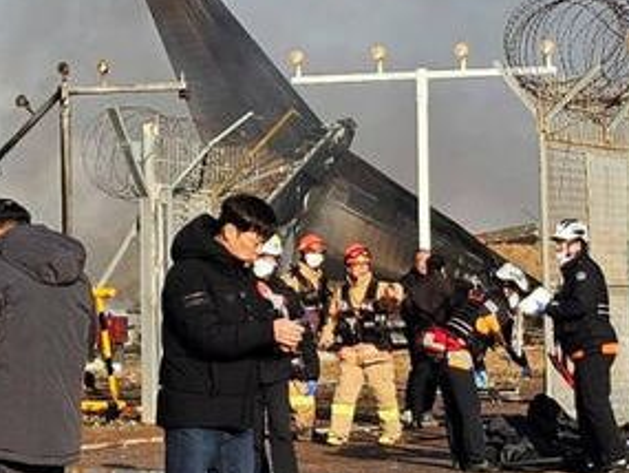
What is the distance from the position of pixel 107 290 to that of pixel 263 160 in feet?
39.5

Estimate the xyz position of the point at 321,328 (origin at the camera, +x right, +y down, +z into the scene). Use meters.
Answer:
(0.05, 0.73, 18.72)

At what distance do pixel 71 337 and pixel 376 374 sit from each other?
30.3 feet

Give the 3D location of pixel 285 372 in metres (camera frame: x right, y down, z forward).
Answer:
(-0.14, 0.64, 10.99)

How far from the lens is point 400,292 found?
1834 cm

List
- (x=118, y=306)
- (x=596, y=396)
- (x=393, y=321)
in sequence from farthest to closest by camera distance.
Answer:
1. (x=118, y=306)
2. (x=393, y=321)
3. (x=596, y=396)

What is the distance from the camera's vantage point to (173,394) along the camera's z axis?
929 cm

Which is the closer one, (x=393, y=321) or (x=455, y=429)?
(x=455, y=429)

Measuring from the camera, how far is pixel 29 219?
8.91m

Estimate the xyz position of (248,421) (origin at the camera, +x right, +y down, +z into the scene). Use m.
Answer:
(-0.26, 0.74, 9.33)

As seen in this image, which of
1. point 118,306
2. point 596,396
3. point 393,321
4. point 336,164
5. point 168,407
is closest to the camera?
point 168,407

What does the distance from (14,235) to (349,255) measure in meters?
10.5

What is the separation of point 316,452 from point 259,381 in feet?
26.7

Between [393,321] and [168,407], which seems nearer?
[168,407]

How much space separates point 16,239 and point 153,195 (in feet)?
39.2

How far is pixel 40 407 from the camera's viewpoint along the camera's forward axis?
8.56 m

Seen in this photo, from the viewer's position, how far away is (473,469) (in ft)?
52.4

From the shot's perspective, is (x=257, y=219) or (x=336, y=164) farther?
(x=336, y=164)

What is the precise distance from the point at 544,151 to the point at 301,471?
346 centimetres

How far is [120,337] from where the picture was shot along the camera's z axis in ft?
73.4

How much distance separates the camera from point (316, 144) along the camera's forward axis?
35.4 metres

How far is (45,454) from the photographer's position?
337 inches

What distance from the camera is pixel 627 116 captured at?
19006mm
